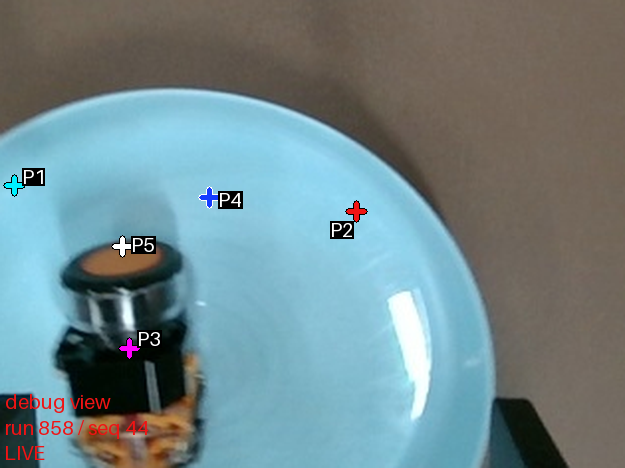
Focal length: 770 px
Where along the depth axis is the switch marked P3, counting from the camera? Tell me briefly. The switch marked P3 sits about 223 mm away.
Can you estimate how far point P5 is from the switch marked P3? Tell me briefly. Close to 31 mm.
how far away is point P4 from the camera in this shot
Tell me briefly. The camera is 235 mm from point P4.
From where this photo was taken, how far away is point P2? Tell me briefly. 235 mm.
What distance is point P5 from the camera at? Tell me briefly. The depth is 233 mm.
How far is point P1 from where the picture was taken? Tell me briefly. It's about 228 mm away.
